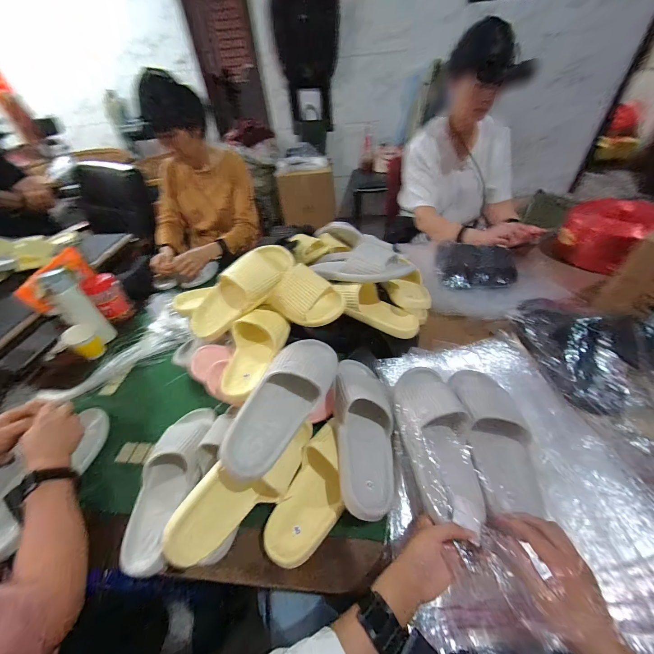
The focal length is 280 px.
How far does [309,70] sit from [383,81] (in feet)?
1.576

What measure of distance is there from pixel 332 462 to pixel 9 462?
0.630m

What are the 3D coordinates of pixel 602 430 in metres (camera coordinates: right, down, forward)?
(0.436, 0.163, 0.446)

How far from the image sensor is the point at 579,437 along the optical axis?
0.453 meters

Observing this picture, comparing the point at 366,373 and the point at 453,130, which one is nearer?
the point at 366,373

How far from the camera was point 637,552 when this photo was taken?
354mm

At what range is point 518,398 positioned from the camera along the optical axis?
0.499 m

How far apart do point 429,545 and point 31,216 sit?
6.257 ft

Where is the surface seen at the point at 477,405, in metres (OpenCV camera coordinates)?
(0.258, 0.134, 0.483)

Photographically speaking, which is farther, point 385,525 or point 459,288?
point 459,288

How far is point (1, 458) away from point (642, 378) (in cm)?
116.4

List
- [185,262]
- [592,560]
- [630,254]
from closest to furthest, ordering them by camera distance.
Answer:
1. [592,560]
2. [630,254]
3. [185,262]

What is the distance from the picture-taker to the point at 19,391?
700 mm

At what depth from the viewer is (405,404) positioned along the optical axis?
0.489 m

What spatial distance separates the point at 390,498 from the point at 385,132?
7.155ft

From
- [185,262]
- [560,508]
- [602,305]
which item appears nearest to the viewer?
[560,508]

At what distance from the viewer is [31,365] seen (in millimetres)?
712

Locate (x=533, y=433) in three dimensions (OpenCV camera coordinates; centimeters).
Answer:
(33.7, 17.4, 45.9)

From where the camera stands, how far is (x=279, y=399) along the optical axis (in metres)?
0.464

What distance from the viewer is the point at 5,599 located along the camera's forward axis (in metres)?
0.333

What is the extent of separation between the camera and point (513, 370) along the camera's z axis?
1.800 feet

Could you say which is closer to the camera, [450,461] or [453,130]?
[450,461]

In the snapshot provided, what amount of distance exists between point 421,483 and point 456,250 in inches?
25.90
